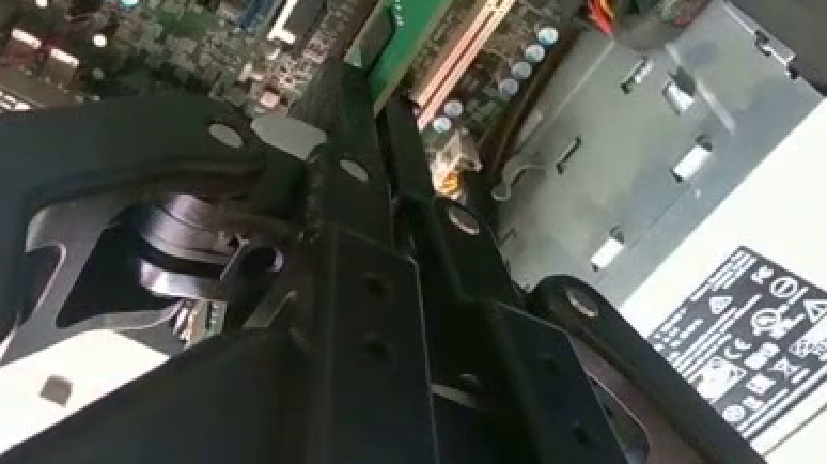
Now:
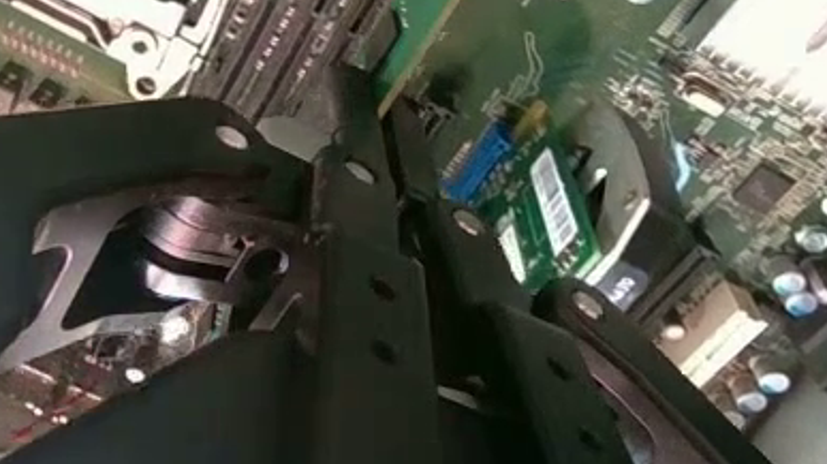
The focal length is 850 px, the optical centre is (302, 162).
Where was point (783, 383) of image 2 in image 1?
[553, 36]
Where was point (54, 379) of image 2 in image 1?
[40, 45]
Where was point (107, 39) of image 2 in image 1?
out of view
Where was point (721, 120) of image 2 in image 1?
out of view
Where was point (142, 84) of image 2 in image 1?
out of view
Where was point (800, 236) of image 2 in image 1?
out of view
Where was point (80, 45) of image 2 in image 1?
out of view
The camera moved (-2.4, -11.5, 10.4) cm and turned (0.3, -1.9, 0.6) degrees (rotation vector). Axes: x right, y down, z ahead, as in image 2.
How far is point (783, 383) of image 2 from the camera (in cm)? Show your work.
Same point in image 1: (553, 36)
Lens distortion: small
Without the rotation = (553, 36) rotated by (-0.3, 1.9, -0.6) degrees = (582, 36)
Shift in y = 36 − 383 = -347 px
Pixels from centre = 36 − 162 = -126 px
Depth = (focal length × move down − pixels from centre × move ahead) ÷ shift = (850 × (-11.5) − (-126) × 10.4) ÷ (-347) = (-9775 − (-1310.4)) ÷ (-347) = -8464.6 ÷ (-347) = 24.4 cm
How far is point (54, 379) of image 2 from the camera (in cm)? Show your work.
Same point in image 1: (40, 45)
Lens distortion: small
Without the rotation = (40, 45) rotated by (-0.3, 1.9, -0.6) degrees = (70, 53)
Shift in y = 53 − 379 = -326 px
Pixels from centre = 53 − 162 = -109 px
Depth = (focal length × move down − pixels from centre × move ahead) ÷ shift = (850 × (-11.5) − (-109) × 10.4) ÷ (-326) = (-9775 − (-1133.6)) ÷ (-326) = -8641.4 ÷ (-326) = 26.5 cm
